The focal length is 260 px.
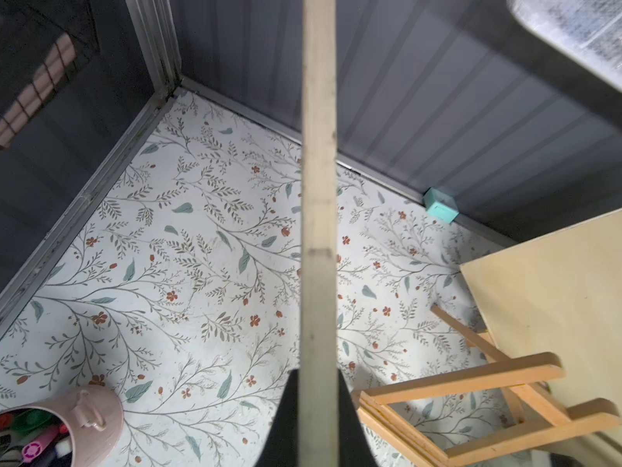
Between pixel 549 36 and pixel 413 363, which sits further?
pixel 413 363

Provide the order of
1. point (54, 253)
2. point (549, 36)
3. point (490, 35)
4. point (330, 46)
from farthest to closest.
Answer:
point (54, 253)
point (490, 35)
point (549, 36)
point (330, 46)

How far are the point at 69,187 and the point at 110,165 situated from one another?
0.222 ft

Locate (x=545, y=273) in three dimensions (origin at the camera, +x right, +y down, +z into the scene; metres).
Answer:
(0.359, 0.058, 0.396)

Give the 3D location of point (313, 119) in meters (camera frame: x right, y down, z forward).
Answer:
(0.001, -0.028, 0.069)

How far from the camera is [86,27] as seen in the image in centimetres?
18.5

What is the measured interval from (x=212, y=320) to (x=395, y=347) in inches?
12.27

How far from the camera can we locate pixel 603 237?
0.350 metres

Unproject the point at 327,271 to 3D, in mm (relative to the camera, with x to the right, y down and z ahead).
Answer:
(4, 9, 64)

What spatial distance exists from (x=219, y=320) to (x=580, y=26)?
0.501 meters

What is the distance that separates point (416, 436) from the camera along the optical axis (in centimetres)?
38.2

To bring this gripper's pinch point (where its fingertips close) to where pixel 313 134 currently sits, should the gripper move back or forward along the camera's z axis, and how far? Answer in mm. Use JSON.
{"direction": "back", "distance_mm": 27}

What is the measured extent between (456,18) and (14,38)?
1.378ft

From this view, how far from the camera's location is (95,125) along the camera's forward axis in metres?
0.433

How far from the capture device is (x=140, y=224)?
0.416 m

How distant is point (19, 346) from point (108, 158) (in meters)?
0.300

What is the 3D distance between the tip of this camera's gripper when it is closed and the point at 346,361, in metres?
0.371

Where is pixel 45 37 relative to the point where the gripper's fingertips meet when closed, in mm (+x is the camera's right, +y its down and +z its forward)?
(-166, -164, 70)

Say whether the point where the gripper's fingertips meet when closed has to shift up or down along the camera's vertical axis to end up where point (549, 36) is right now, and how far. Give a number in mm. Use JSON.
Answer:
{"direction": "up", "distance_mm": 202}

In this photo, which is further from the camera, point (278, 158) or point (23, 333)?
point (278, 158)

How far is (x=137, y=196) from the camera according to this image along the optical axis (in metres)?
0.427

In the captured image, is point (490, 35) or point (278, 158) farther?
point (278, 158)

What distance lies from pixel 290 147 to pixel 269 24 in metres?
0.191

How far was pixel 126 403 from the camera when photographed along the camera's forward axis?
1.126ft

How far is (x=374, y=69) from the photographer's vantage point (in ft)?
1.332

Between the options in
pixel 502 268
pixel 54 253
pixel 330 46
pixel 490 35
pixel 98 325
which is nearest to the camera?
pixel 330 46

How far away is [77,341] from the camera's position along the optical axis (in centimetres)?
35.0
